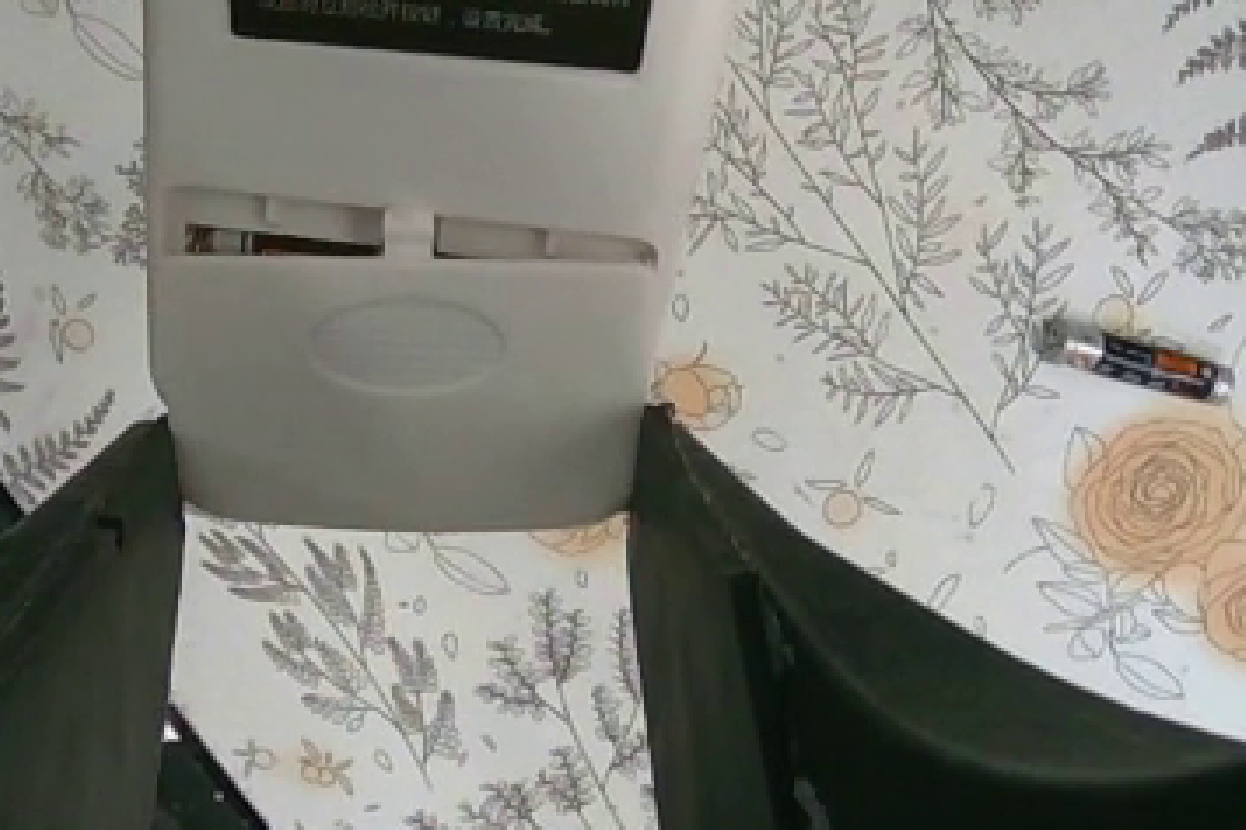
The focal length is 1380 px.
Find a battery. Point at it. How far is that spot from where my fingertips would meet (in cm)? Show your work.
Where the fingertips would meet: at (412, 451), depth ≈ 14.9 cm
Battery: at (1090, 348), depth ≈ 31.2 cm
Ahead = object depth - fingertip depth = 31.2 - 14.9 = 16.3 cm
Right of the fingertips ≈ 15.3 cm
Down from the fingertips ≈ -0.2 cm
Total distance = sqrt(ahead^2 + right^2 + down^2) = sqrt(16.3^2 + 15.3^2 + (-0.2)^2) = 22.4 cm
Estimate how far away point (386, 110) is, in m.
0.123
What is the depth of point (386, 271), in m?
0.132
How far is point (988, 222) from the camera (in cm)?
31.4
